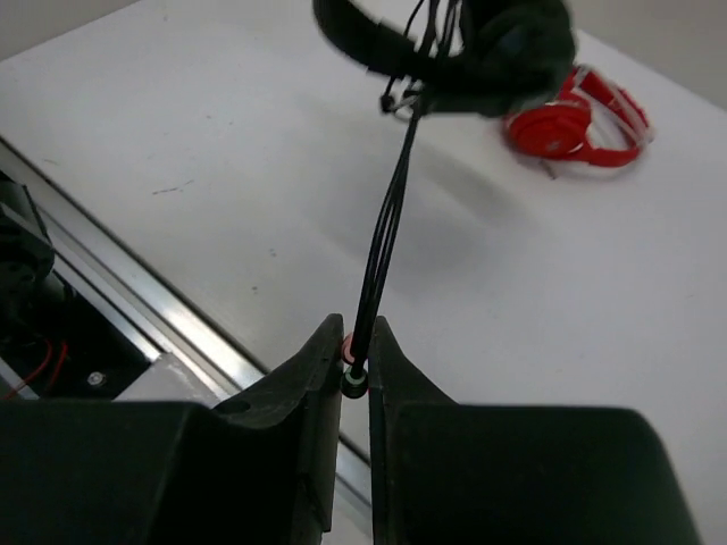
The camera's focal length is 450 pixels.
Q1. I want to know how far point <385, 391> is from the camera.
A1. 8.4 centimeters

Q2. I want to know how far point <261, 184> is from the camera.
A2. 45.9 centimeters

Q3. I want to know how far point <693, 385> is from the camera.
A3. 41.9 centimeters

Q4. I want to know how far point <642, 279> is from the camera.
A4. 47.2 centimeters

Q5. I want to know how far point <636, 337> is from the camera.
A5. 43.6 centimeters

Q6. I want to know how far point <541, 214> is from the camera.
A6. 49.6 centimeters

